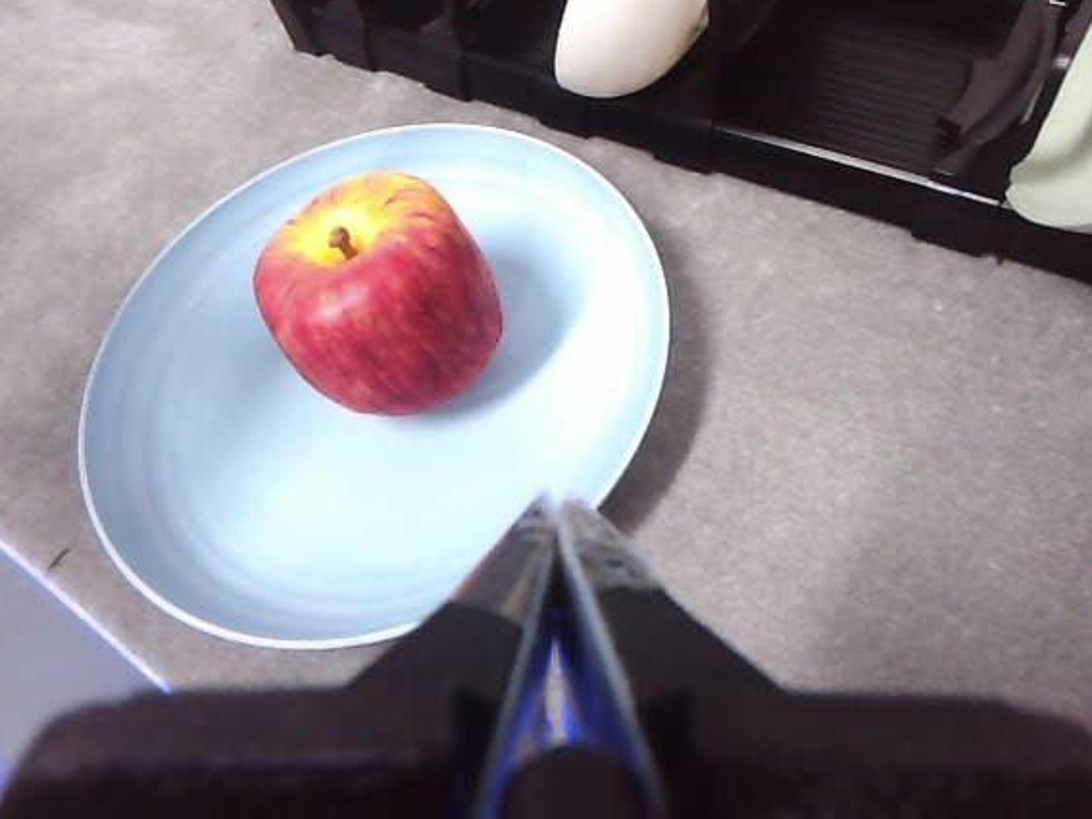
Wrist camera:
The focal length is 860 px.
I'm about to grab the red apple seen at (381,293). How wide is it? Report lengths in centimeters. About 6.4 centimeters.
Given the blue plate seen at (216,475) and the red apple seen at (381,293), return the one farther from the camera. The blue plate lies farther out.
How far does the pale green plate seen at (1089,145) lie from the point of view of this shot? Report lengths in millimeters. That's 283 millimeters.
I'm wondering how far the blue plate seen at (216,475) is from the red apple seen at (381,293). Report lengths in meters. Straight line: 0.100 meters.
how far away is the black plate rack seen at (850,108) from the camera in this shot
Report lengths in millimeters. I'd estimate 328 millimeters.
